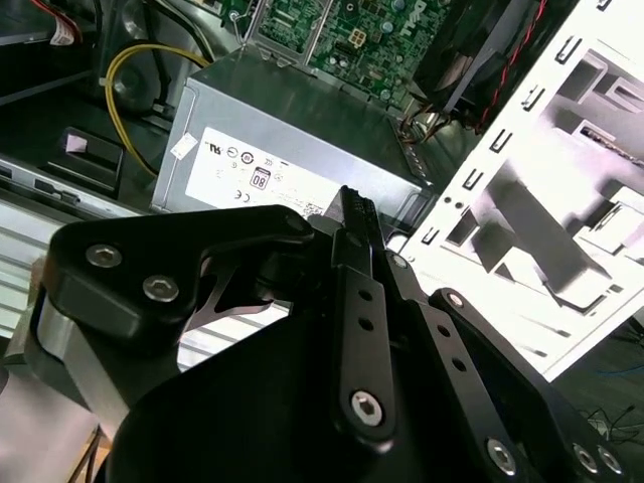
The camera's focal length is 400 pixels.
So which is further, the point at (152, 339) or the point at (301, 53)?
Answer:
the point at (301, 53)
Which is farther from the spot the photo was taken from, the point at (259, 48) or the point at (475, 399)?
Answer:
the point at (259, 48)
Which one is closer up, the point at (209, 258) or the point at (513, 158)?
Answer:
the point at (209, 258)
